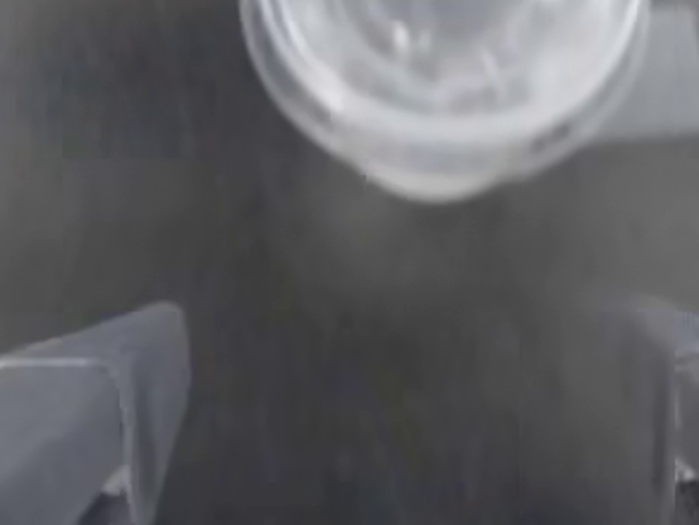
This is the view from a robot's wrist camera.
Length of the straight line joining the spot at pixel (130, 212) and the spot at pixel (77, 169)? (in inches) roughly 0.4 inches
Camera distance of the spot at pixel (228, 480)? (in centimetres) roughly 18.6 centimetres
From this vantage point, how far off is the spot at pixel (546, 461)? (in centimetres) roughly 18.6 centimetres
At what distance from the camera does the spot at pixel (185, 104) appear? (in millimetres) roughly 202 millimetres
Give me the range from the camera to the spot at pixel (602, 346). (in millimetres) roughly 191 millimetres
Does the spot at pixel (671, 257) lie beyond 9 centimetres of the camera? yep
